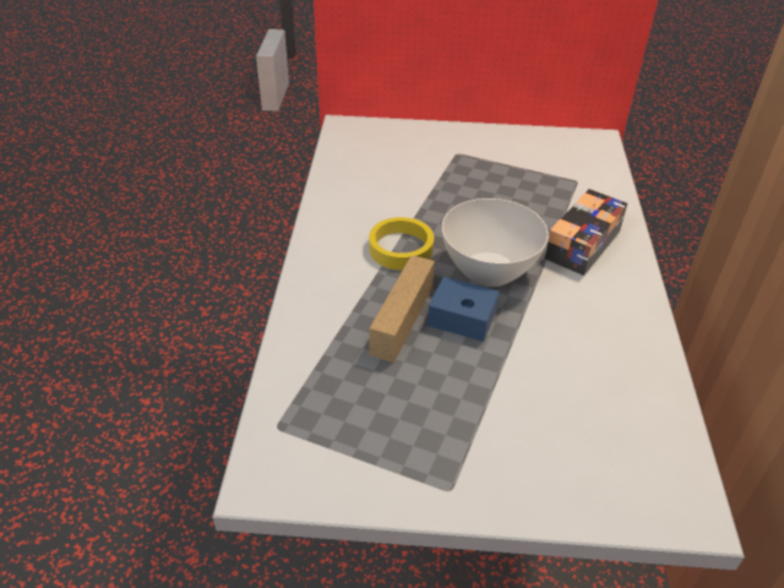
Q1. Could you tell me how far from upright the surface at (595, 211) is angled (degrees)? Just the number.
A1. 90

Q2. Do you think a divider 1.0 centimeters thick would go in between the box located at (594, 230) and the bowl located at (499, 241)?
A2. Yes

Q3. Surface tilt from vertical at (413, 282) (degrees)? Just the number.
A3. 89

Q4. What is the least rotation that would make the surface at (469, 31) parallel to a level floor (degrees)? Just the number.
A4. 90

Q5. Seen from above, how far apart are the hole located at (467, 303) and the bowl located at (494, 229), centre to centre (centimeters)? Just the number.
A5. 11.6

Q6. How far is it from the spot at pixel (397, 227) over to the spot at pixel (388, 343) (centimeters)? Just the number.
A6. 26.0

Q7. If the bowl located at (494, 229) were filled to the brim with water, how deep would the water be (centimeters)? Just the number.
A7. 7.1

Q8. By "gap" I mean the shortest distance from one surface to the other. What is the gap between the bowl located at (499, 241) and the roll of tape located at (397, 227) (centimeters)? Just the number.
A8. 2.9

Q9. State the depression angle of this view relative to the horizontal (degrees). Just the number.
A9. 43

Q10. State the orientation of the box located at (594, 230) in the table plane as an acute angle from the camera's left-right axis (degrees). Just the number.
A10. 54

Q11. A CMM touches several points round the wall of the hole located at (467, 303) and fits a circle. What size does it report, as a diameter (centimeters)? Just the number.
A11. 1.8

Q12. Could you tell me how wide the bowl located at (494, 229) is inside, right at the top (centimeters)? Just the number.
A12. 14.1

